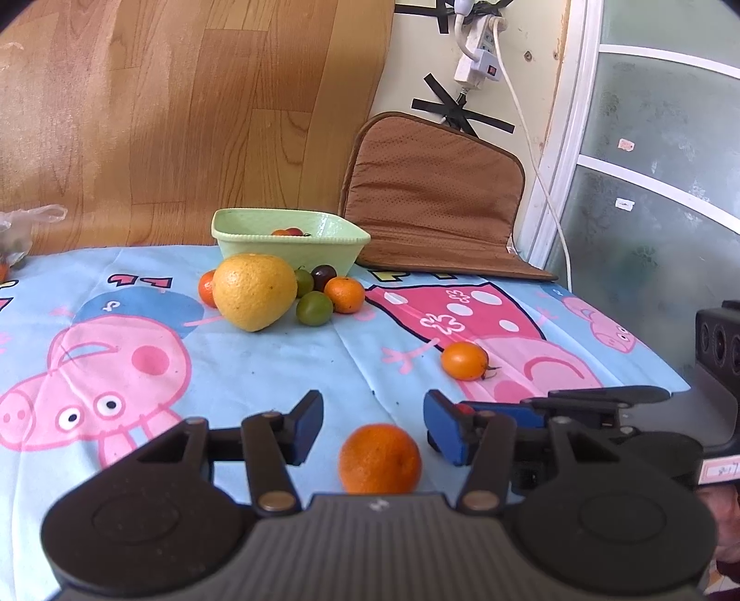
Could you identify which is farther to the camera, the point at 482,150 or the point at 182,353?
the point at 482,150

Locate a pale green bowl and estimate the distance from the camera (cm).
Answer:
(259, 242), 30.8 cm

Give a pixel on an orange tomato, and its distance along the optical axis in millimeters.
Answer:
(464,361), 248 millimeters

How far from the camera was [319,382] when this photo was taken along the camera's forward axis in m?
0.224

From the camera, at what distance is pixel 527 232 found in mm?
698

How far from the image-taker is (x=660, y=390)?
161 millimetres

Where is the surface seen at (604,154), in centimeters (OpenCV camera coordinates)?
(43.6, -31.9, 50.9)

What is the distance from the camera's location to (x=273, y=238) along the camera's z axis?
12.13 inches

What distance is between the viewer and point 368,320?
0.309 m

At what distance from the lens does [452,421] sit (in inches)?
4.37

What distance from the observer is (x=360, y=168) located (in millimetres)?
501

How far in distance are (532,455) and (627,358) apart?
367mm

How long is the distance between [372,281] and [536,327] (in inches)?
7.71

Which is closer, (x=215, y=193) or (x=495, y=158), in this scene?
(x=215, y=193)

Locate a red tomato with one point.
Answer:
(290, 230)

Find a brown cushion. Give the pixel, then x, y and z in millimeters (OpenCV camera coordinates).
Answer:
[435, 198], at (97, -208, 569)

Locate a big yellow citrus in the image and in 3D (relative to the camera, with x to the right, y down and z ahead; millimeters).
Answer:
(255,291), at (-85, -19, 226)

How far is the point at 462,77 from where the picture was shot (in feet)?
1.496

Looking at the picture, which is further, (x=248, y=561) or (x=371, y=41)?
(x=371, y=41)

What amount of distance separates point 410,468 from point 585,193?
66.2 cm

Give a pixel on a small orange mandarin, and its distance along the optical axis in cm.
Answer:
[379,458], 14.4 cm

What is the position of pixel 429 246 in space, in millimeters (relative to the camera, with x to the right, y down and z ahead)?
(83, -120, 562)

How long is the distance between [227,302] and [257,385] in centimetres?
6.4
